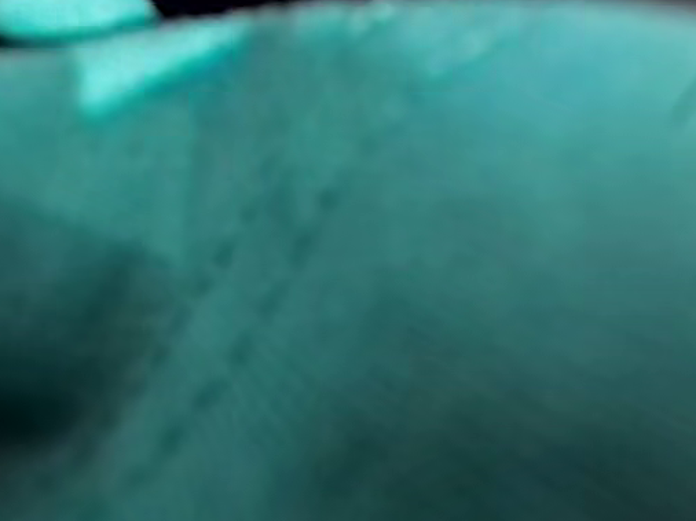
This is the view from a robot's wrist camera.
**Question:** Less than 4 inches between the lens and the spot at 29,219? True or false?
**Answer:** True

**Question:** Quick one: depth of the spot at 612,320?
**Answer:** 4.3 centimeters

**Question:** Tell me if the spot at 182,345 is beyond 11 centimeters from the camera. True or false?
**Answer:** False

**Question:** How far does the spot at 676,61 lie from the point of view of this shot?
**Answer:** 4.6 centimeters

